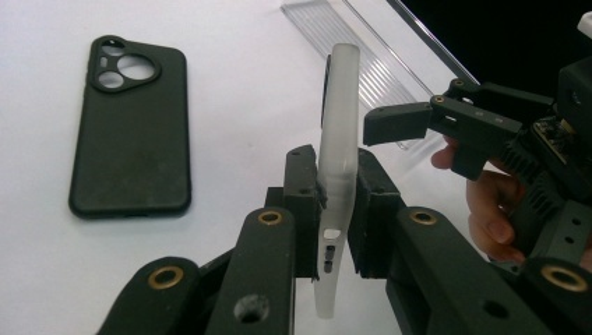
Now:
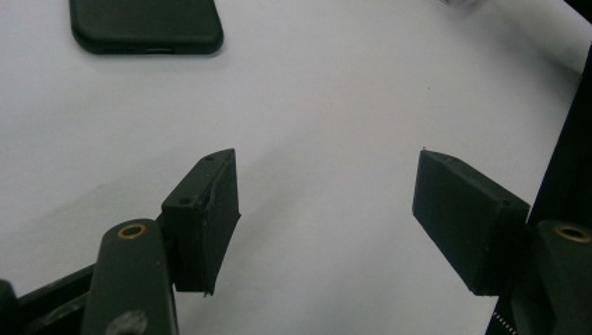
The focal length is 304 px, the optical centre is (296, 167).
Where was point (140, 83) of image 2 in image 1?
[114, 245]
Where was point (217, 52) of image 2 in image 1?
[183, 213]
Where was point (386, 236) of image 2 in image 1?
out of view
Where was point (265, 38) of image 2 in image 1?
[229, 195]
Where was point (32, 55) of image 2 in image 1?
[33, 222]
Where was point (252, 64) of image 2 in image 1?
[211, 223]
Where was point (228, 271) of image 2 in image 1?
out of view
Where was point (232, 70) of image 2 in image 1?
[193, 230]
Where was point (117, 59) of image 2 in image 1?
[100, 223]
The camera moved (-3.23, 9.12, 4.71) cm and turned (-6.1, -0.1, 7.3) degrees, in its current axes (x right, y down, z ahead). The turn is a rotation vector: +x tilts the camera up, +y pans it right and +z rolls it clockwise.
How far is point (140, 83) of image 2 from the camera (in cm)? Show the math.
Match in image 1: (114, 245)
Lens distortion: small
Without the rotation = (114, 245) rotated by (6.1, 0.1, -7.3) degrees = (128, 233)
Shift in y = 233 − 83 = 150 px
Pixels from centre = 233 − 167 = 66 px
Depth = (focal length × move down − pixels from centre × move ahead) ÷ shift = (304 × 9.12 − 66 × 4.71) ÷ 150 = (2772.48 − 310.86) ÷ 150 = 2461.62 ÷ 150 = 16.4 cm
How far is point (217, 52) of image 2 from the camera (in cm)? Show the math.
Match in image 1: (183, 213)
Lens distortion: small
Without the rotation = (183, 213) rotated by (6.1, 0.1, -7.3) degrees = (190, 194)
Shift in y = 194 − 52 = 142 px
Pixels from centre = 194 − 167 = 27 px
Depth = (focal length × move down − pixels from centre × move ahead) ÷ shift = (304 × 9.12 − 27 × 4.71) ÷ 142 = (2772.48 − 127.17) ÷ 142 = 2645.31 ÷ 142 = 18.6 cm
